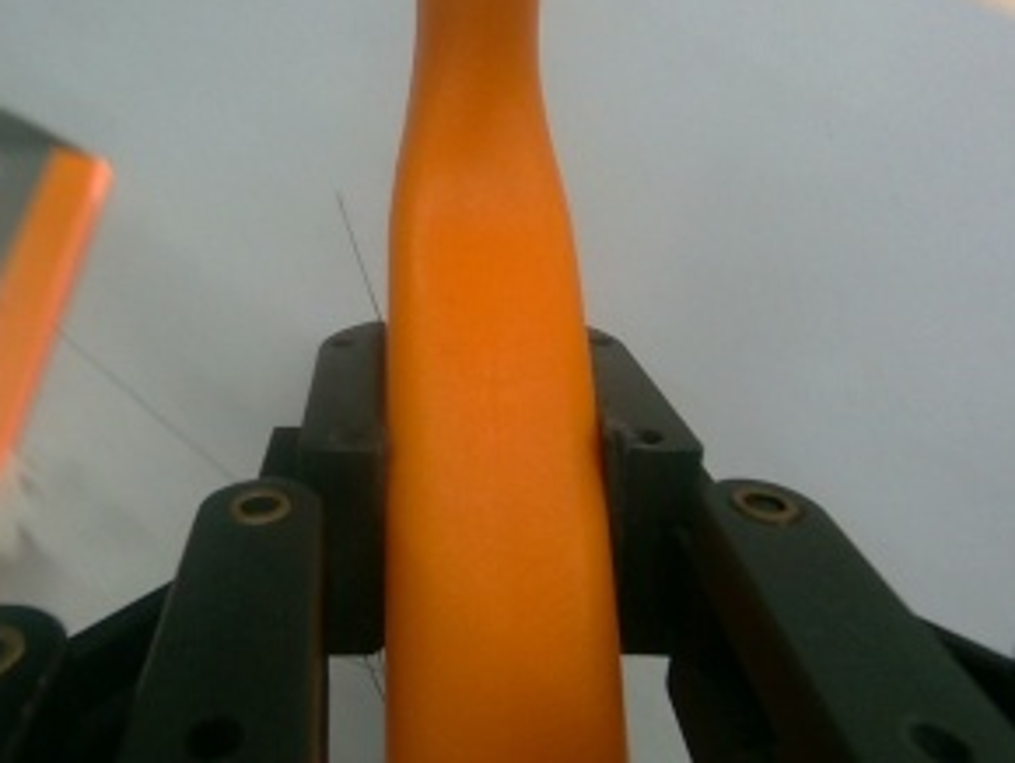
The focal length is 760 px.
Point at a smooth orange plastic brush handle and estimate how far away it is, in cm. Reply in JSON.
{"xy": [505, 649], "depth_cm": 7.2}
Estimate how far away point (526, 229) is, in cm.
9.4
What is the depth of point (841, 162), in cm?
22.9
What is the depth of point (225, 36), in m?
0.259
